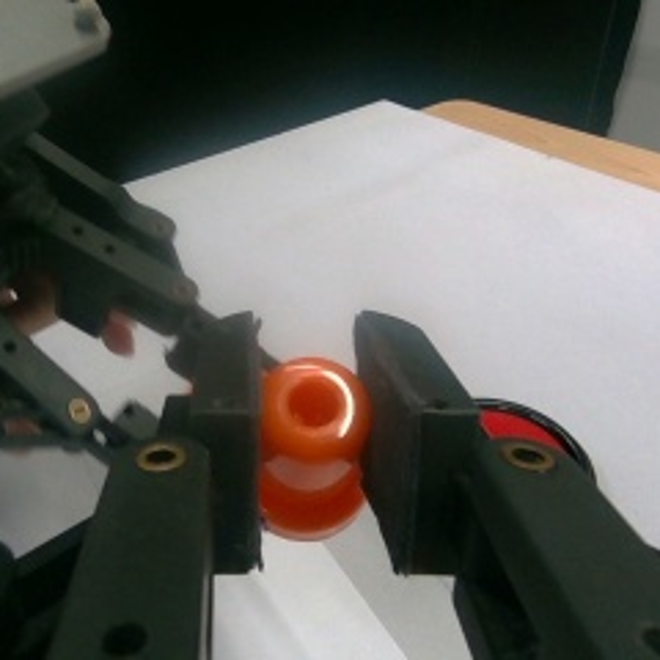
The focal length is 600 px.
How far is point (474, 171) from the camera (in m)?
0.442
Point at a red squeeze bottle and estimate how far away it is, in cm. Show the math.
Pixel: (314, 419)
Edges: (311, 540), (318, 359)
Size in pixels = √((318 - 311)² + (540 - 359)²) = 181 px
Actual size ≈ 2.9 cm
Depth = focal length · actual size / size in pixels = 600 · 2.9 / 181 = 9.6 cm
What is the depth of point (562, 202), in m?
0.388
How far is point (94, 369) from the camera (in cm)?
31.7
